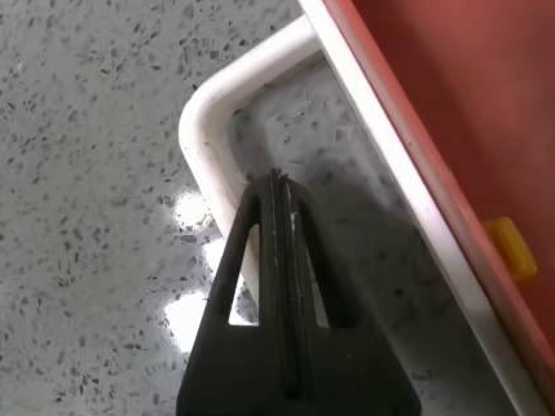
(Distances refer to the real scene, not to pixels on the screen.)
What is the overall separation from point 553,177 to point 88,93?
0.169 metres

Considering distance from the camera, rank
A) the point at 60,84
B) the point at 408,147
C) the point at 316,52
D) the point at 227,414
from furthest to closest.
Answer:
the point at 60,84 → the point at 316,52 → the point at 408,147 → the point at 227,414

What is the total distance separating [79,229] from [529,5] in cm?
17.9

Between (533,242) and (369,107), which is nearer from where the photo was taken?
(369,107)

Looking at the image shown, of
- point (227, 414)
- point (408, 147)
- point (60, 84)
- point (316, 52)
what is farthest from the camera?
point (60, 84)

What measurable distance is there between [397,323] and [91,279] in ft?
0.392

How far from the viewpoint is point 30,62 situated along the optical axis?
16.6cm

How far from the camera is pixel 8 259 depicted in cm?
17.3

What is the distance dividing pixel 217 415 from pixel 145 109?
0.407 feet

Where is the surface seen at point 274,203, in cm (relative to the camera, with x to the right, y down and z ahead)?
(-0.1, -0.1, 11.5)

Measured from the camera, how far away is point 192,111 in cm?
14.7

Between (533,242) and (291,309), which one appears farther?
(533,242)

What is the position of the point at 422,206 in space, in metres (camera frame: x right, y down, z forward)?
(0.040, -0.001, 0.121)

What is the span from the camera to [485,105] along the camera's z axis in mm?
145

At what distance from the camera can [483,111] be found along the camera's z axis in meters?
0.145

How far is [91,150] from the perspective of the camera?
163mm

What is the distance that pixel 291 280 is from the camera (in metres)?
0.093

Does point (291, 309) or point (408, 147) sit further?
point (408, 147)

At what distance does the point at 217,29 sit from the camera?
0.499 feet

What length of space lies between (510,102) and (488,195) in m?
0.031

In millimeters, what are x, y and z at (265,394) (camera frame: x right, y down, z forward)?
(-2, 31, 70)

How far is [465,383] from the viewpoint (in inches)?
5.67

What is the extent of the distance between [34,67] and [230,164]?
95 mm
